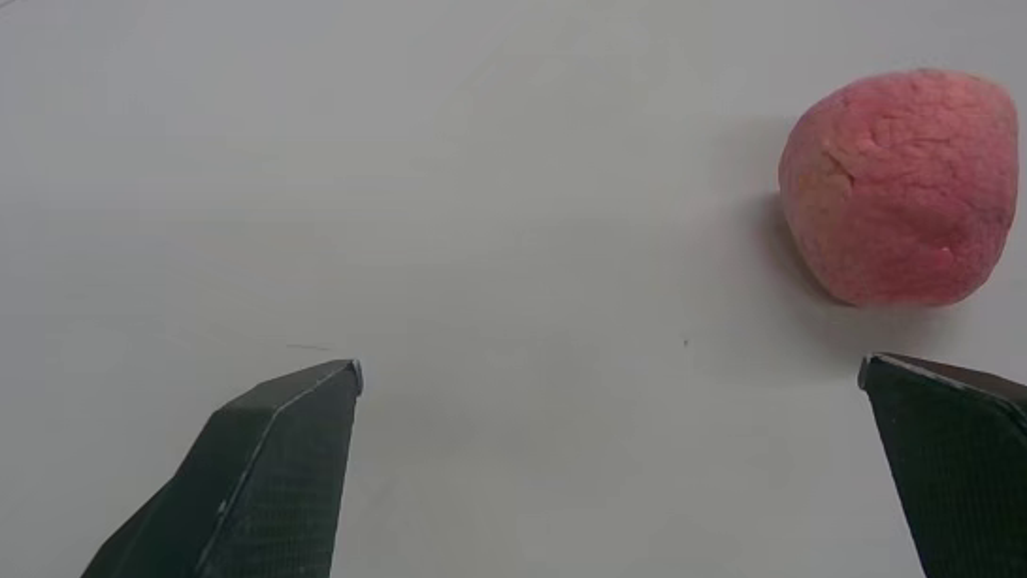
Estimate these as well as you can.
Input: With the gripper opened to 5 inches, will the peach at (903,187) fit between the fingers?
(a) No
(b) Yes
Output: b
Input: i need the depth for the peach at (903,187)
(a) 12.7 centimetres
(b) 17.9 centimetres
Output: b
